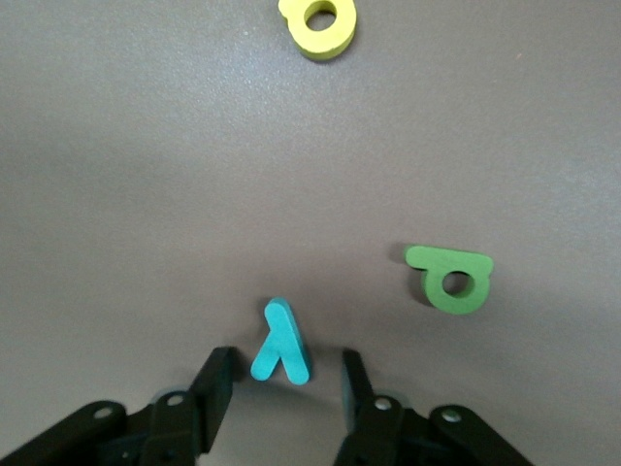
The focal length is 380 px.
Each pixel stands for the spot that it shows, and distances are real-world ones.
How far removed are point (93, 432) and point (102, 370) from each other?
0.07 meters

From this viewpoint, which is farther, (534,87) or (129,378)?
(129,378)

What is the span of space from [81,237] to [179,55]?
0.276 feet

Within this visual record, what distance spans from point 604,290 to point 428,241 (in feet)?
0.23

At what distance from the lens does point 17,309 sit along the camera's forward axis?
0.16 meters

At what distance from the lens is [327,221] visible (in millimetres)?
148

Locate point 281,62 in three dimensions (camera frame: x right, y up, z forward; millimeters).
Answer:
(-12, 66, 143)

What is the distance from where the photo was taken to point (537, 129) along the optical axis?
139 mm

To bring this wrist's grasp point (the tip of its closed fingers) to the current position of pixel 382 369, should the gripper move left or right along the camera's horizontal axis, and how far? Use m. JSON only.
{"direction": "right", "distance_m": 0.039}

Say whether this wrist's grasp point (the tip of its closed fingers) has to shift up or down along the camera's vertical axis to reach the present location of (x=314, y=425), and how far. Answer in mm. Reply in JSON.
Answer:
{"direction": "down", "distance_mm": 21}

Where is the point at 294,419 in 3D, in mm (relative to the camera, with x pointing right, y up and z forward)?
(-8, -78, 158)

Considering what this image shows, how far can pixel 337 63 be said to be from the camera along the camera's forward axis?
0.465 ft

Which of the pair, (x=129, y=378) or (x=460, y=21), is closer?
(x=460, y=21)

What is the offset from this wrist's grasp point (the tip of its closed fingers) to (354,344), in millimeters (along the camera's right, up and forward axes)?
(28, 15, -11)

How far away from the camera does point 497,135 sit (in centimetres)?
14.1

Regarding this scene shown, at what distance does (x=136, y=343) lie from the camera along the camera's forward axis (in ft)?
0.52

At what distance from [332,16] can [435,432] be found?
143 millimetres

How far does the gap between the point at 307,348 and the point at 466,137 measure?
10.4 centimetres

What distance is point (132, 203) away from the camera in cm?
15.3

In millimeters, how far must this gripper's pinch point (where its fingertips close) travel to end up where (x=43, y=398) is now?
109

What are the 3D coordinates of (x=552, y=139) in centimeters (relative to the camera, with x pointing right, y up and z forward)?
(9.0, 3.6, 13.9)

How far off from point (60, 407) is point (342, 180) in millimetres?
158

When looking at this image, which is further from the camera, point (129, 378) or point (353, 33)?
point (129, 378)

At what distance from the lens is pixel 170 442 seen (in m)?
0.09

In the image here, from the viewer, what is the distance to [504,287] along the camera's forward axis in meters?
0.15
